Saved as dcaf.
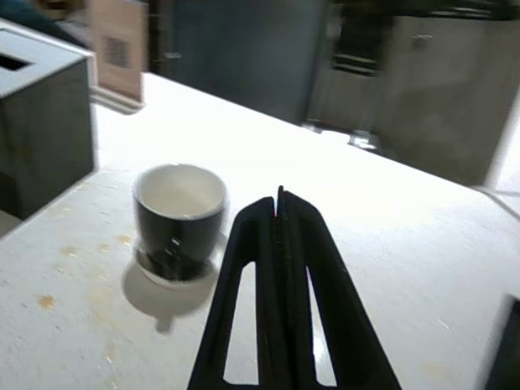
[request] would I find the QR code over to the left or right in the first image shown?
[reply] left
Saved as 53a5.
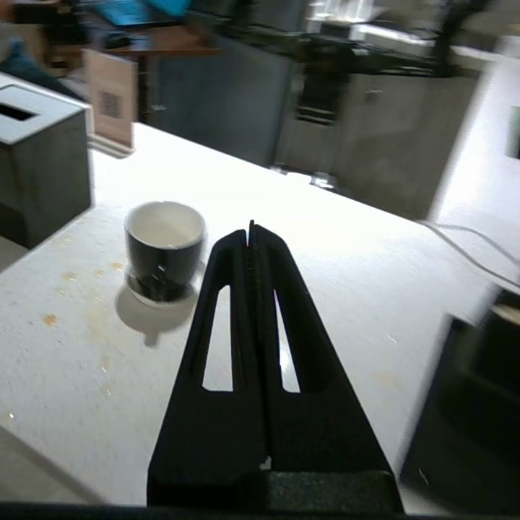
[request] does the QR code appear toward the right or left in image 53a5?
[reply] left
